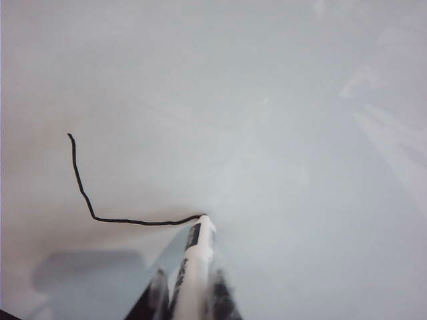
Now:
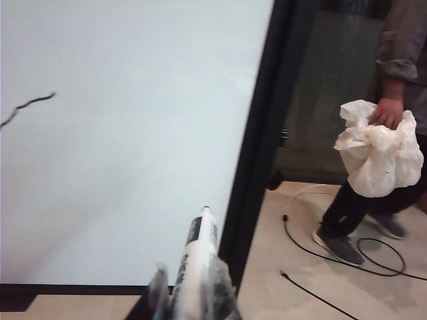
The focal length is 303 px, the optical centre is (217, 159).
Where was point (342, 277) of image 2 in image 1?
out of view
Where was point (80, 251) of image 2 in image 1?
out of view
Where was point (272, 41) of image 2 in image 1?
out of view
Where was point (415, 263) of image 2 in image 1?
out of view
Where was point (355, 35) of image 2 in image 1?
out of view
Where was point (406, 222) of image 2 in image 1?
out of view
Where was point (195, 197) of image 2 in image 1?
out of view
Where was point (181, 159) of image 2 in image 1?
out of view
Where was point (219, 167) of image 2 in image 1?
out of view
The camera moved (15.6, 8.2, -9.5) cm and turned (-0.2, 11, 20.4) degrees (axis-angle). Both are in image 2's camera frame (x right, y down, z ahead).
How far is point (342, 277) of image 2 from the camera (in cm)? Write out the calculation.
Match in image 1: out of view, so can't triangulate
Estimated depth ≈ 142.0 cm
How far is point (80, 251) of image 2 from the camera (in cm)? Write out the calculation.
Match in image 1: out of view, so can't triangulate
Estimated depth ≈ 35.8 cm
